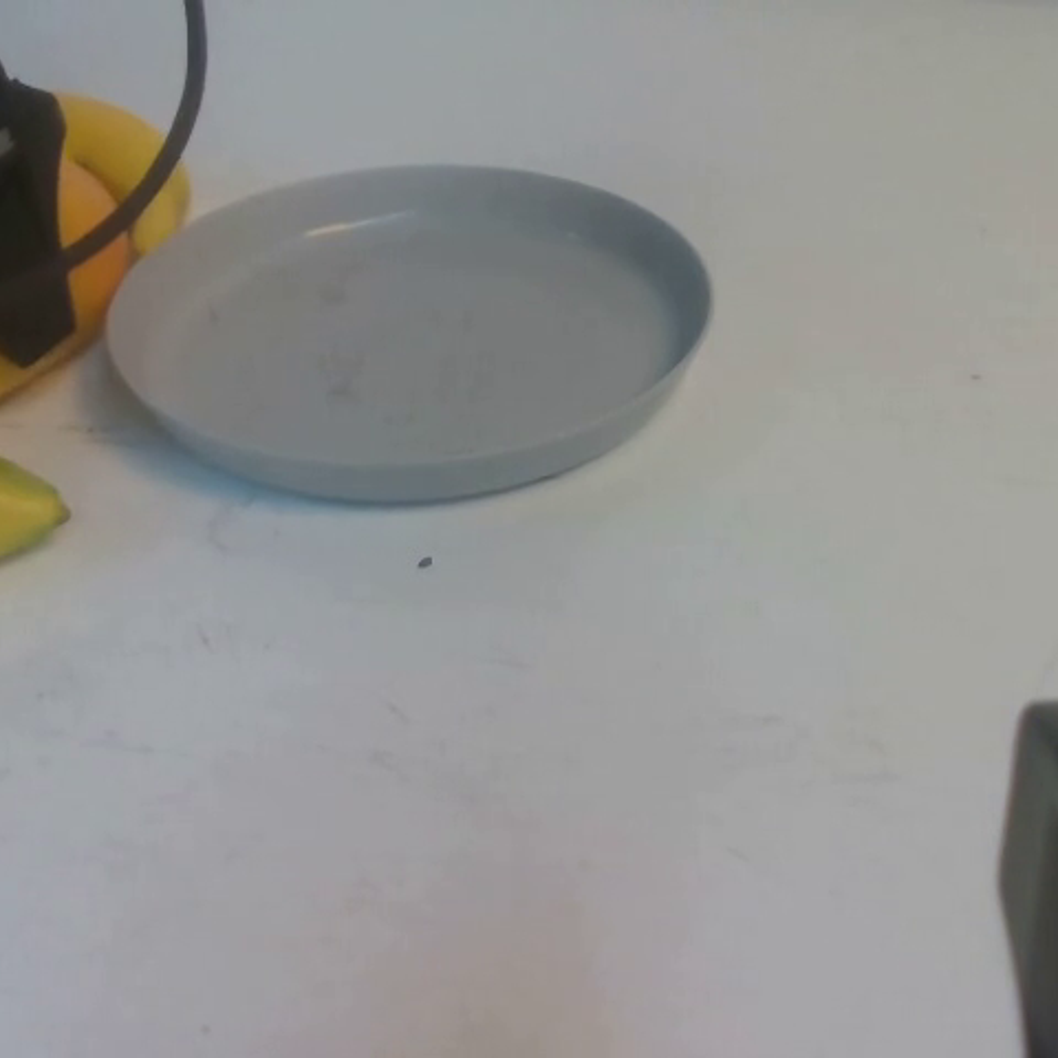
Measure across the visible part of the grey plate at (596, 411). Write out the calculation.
Physical size ≈ 19.3 cm
Edge pixels: (107, 351), (708, 319)
Apparent size = √((708 − 107)² + (351 − 319)²) = 602 px
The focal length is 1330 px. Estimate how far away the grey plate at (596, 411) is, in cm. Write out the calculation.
Depth = focal length × physical size ÷ apparent size = 1330 × 19.3 ÷ 602 = 42.6 cm
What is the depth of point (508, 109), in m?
0.621
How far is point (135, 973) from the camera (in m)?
0.273
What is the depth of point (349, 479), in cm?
37.8
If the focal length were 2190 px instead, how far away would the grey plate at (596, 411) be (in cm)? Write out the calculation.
Depth = focal length × physical size ÷ apparent size = 2190 × 19.3 ÷ 602 = 70.2 cm
